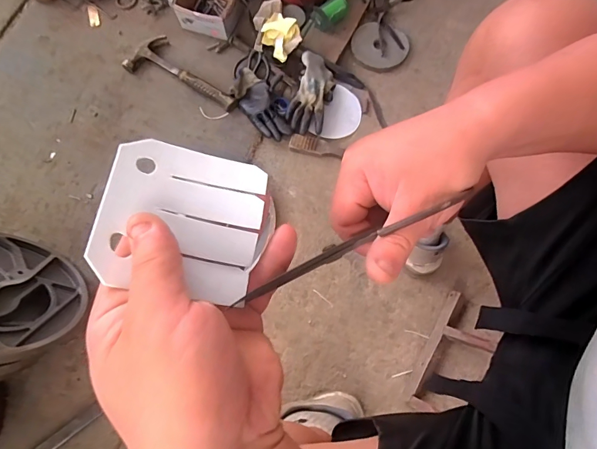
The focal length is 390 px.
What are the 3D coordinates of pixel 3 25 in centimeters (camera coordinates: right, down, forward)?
(-88.3, -59.6, 118.5)

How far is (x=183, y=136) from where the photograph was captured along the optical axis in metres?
1.028

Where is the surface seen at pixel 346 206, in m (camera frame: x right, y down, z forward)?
(0.035, -0.013, 0.277)

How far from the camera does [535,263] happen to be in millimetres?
432

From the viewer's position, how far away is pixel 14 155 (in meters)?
1.015

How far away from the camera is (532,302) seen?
42.7cm

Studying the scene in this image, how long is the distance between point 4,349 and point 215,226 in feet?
2.043

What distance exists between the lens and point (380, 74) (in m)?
1.084

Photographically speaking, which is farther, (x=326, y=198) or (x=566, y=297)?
(x=326, y=198)

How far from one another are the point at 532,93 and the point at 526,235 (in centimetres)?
22.7

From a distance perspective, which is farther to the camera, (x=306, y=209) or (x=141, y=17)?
(x=141, y=17)

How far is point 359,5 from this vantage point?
3.816 feet

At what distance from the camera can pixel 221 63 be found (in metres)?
1.102

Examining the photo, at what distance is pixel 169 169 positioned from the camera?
0.234 m

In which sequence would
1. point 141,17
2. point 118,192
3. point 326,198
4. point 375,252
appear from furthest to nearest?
point 141,17, point 326,198, point 375,252, point 118,192

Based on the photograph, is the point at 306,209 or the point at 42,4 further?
the point at 42,4

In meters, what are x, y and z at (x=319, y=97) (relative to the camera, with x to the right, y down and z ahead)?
(0.056, -0.333, 1.019)

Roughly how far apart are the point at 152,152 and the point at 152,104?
93.3 cm

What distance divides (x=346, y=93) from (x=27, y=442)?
106.8cm

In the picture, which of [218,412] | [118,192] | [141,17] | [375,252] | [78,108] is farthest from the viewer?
[141,17]

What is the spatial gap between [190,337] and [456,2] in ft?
4.415

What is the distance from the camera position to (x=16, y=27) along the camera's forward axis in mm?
1176

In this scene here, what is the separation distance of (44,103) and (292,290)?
2.787 feet
